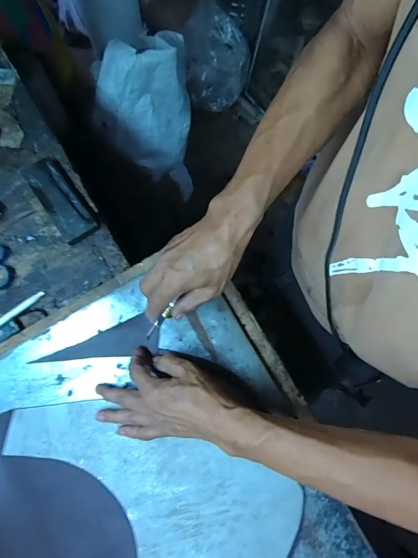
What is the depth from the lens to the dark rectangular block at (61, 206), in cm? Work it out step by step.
Edge pixels: (36, 162), (86, 237)
Physical size across the view ≈ 13.9 cm
Size in the image = √((86 - 36)² + (237 - 162)²) = 90 px
Focal length ≈ 340 px
Depth = focal length · physical size / size in the image = 340 · 13.9 / 90 = 52.5 cm
